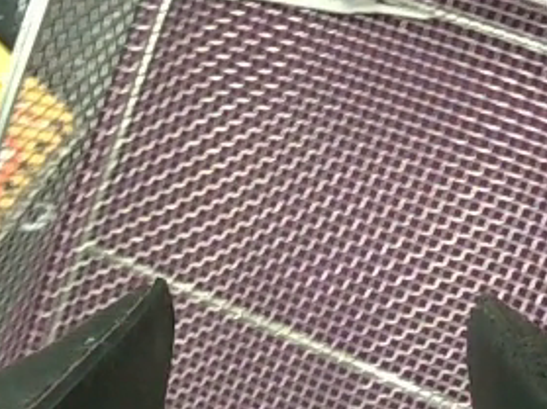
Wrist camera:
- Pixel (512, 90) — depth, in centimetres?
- 30.8 centimetres
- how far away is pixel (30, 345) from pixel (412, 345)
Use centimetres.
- 18.1 centimetres
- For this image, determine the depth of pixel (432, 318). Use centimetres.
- 32.0 centimetres
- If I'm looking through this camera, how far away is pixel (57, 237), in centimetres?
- 36.6 centimetres
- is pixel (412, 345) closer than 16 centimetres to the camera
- no
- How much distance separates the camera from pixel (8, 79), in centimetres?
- 29.7 centimetres
